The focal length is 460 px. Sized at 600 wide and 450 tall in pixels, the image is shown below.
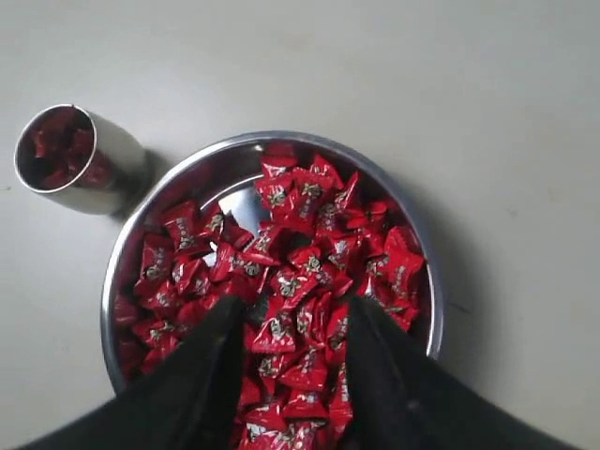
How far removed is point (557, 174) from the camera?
309 mm

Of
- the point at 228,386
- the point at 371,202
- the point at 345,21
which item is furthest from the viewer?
the point at 345,21

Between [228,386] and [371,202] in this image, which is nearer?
[228,386]

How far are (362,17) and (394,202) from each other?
169 mm

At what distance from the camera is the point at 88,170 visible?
314 mm

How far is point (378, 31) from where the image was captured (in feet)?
1.211

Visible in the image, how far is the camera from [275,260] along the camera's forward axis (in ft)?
1.072

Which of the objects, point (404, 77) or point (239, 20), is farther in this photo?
point (239, 20)

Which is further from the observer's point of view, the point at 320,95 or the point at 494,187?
the point at 320,95

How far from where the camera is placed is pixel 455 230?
317mm

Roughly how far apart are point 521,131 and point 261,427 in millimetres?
263

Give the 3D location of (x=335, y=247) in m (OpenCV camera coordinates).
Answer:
(0.025, 0.028, 0.310)

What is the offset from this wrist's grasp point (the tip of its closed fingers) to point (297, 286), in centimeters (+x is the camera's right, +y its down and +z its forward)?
(0.0, 2.3, 19.3)

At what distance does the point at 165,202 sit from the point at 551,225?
26.9 centimetres

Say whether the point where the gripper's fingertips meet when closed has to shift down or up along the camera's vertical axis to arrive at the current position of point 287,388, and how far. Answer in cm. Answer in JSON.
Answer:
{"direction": "down", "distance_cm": 8.7}

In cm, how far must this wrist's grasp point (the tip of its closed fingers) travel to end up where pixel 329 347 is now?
19.1

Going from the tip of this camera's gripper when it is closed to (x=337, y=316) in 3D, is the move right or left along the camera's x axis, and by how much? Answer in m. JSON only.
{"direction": "right", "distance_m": 0.026}

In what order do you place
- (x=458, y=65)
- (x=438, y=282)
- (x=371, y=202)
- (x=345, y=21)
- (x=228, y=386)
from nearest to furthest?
(x=228, y=386) → (x=438, y=282) → (x=371, y=202) → (x=458, y=65) → (x=345, y=21)

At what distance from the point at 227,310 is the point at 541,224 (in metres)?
0.266

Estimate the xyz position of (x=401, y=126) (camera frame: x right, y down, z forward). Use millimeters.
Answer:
(77, -59, 345)

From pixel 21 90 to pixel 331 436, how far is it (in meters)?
0.419

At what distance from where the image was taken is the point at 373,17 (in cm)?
37.3

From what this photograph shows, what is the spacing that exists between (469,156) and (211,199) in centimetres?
19.4

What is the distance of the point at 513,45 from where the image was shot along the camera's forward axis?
1.111 ft

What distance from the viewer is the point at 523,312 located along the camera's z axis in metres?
0.294

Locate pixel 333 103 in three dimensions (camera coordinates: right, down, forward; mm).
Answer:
(27, -80, 364)

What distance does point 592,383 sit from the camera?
0.905 feet
